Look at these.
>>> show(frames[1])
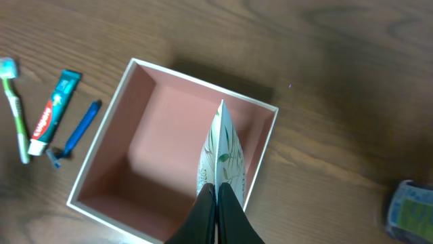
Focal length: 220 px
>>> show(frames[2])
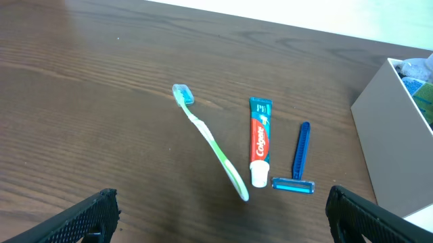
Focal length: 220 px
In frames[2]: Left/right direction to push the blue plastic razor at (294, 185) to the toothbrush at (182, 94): left.
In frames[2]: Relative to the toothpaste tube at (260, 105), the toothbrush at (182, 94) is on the left in the image.
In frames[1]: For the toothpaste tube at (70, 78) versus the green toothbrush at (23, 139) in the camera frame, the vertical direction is up.
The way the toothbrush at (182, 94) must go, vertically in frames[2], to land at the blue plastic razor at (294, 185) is down.
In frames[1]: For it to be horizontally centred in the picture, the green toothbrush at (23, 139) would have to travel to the right.
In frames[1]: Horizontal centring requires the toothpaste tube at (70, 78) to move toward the right.
